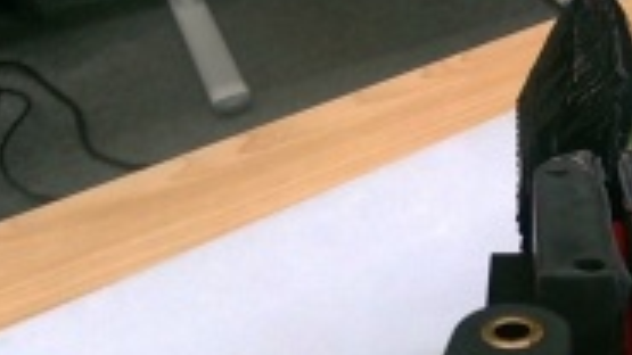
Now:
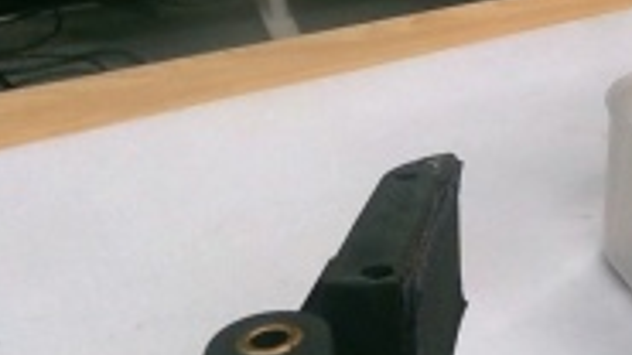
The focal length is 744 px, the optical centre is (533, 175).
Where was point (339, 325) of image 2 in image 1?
on the gripper
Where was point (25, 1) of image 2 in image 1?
out of view
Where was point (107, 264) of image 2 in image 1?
out of view
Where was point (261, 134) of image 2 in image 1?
out of view
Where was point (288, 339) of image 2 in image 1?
on the gripper
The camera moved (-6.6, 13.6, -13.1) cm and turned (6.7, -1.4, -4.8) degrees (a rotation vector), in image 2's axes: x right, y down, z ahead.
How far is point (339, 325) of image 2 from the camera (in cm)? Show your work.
Same point in image 1: it moves with the camera, so can't triangulate
Depth ≈ 7.4 cm
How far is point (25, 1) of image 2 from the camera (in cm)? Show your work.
Same point in image 1: out of view, so can't triangulate
Depth ≈ 170.4 cm
